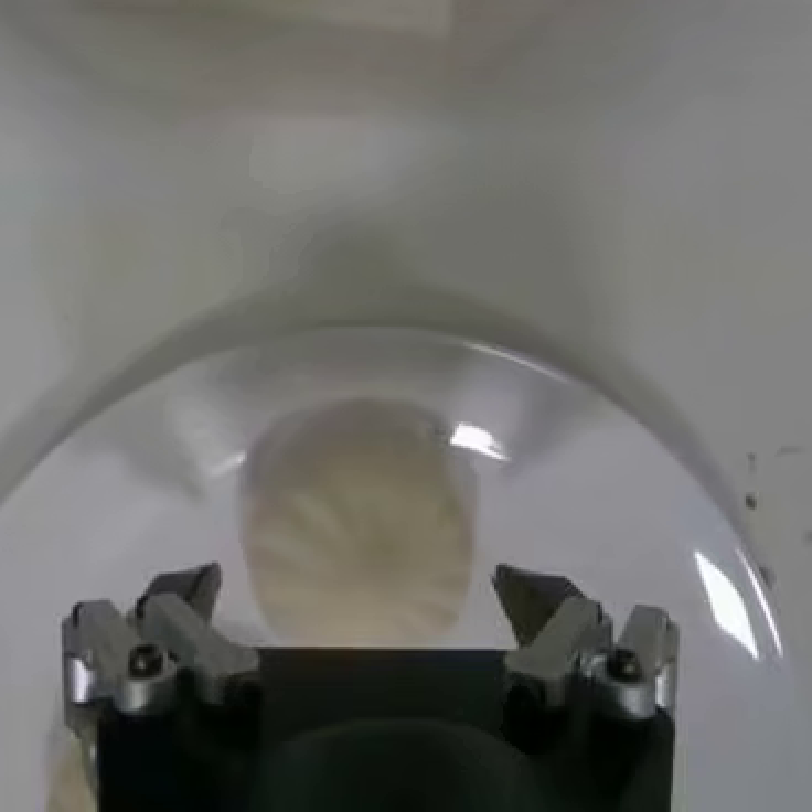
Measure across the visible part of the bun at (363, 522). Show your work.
Physical size: about 8.4 cm
Opposite edges: (241, 522), (475, 522)
Size in pixels = 475 - 241 = 234 px
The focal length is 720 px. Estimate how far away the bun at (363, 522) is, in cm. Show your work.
Distance = focal length * physical size / size in pixels = 720 * 8.4 / 234 = 25.8 cm
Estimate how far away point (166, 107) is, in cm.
26.1
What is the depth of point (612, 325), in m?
0.275
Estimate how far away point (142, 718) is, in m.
0.139
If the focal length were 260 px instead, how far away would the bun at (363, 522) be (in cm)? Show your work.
Distance = focal length * physical size / size in pixels = 260 * 8.4 / 234 = 9.3 cm
